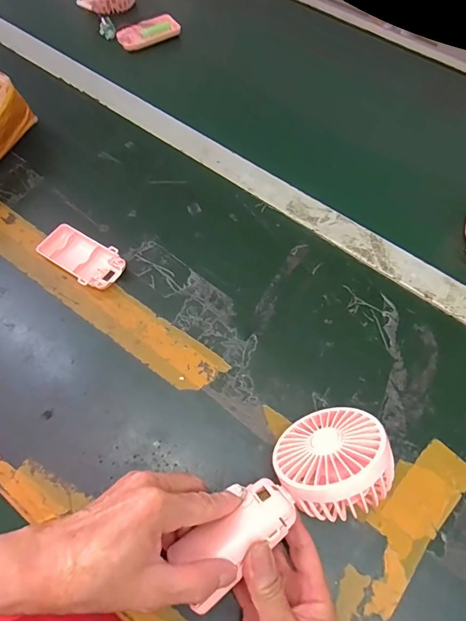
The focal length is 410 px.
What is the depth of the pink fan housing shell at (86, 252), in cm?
44.2
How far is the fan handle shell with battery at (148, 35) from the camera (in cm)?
62.3
